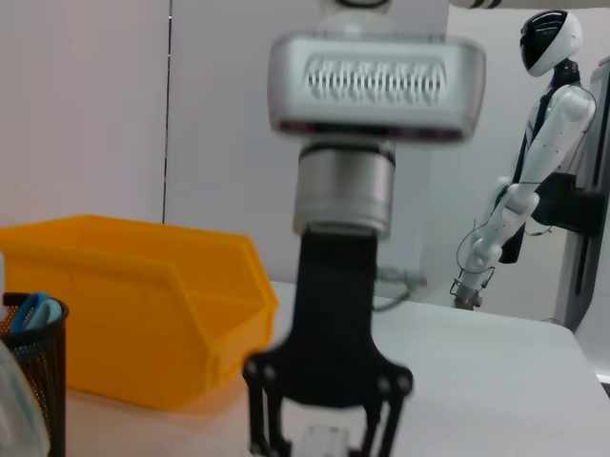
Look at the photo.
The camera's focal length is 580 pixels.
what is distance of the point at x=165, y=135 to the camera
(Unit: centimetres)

88.3cm

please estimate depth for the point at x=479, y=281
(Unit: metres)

1.973m

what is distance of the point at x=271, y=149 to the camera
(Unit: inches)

33.4in

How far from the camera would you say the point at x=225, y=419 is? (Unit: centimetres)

43.9cm

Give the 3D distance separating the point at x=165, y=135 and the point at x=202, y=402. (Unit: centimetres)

52.2cm

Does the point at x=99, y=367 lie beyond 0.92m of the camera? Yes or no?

no

